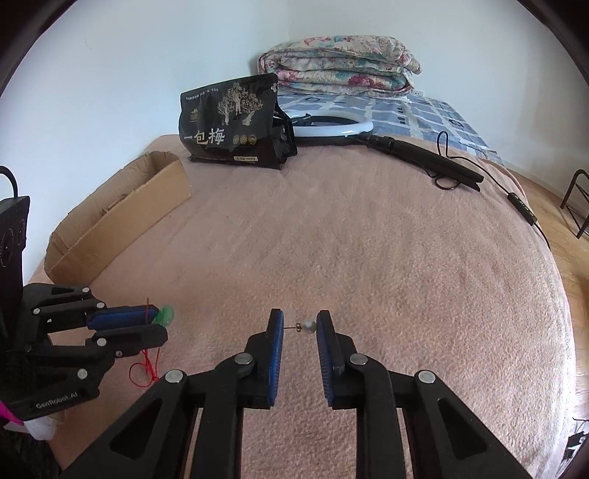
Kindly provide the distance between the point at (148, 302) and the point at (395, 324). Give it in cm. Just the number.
22.5

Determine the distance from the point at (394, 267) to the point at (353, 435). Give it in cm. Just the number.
14.2

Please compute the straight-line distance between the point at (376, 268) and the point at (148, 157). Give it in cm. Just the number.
43.5

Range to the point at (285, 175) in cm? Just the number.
31.2

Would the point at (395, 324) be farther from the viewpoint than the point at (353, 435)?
Yes.

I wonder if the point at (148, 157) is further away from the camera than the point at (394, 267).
Yes.

